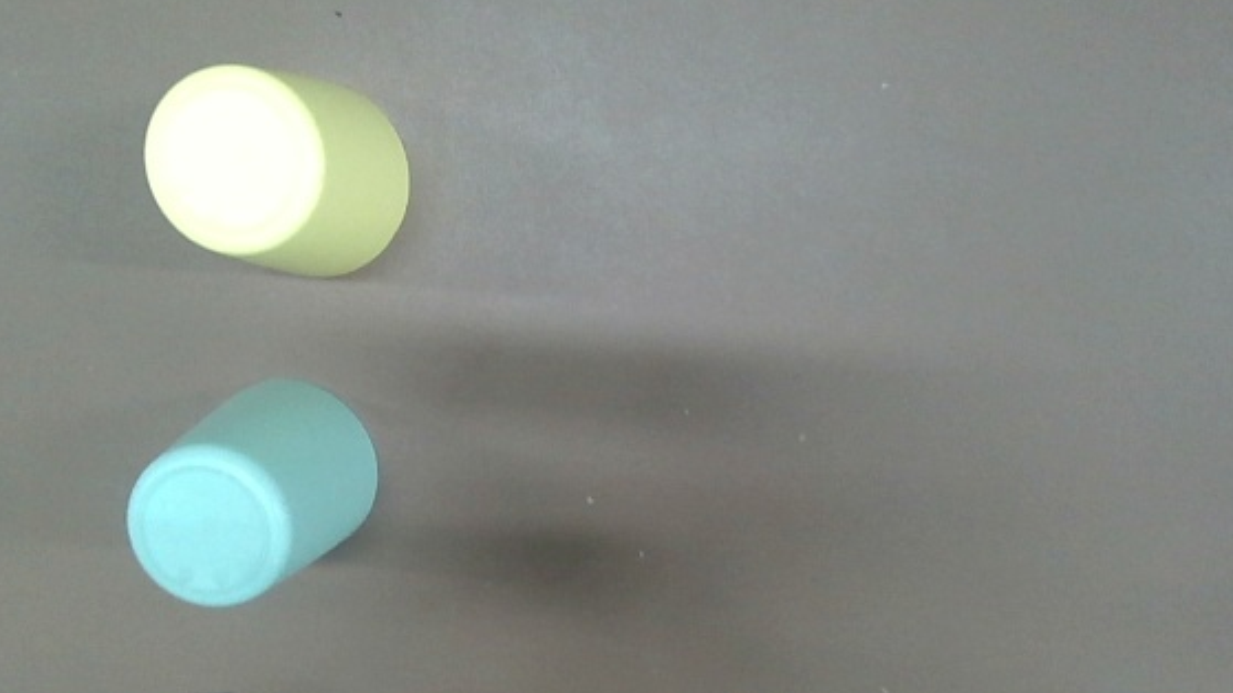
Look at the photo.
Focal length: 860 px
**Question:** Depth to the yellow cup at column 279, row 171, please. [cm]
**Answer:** 25.8

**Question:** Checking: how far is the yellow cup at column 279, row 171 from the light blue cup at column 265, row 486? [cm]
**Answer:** 10.0

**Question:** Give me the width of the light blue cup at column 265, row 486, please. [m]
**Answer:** 0.062

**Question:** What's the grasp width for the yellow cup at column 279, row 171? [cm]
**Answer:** 5.9

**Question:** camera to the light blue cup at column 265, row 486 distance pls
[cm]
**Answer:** 27.7

